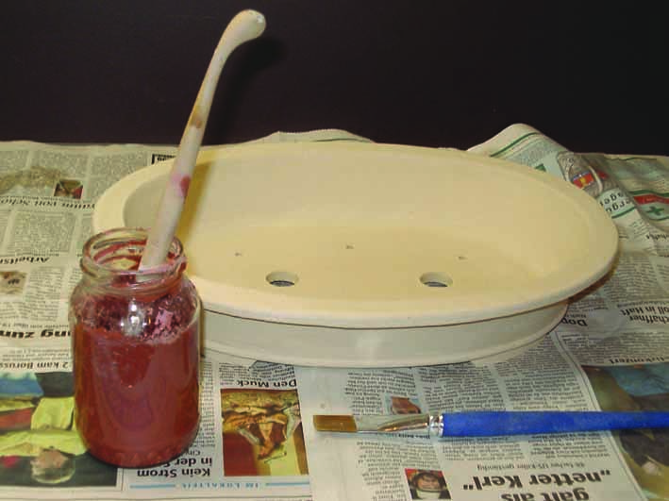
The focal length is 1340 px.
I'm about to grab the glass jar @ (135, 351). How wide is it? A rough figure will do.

3 inches

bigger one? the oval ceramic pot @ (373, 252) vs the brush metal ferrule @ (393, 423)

the oval ceramic pot

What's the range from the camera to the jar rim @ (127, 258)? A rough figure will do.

31 inches

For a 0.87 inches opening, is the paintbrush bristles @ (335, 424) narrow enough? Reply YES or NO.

YES

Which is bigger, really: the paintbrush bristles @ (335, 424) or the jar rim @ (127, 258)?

the jar rim

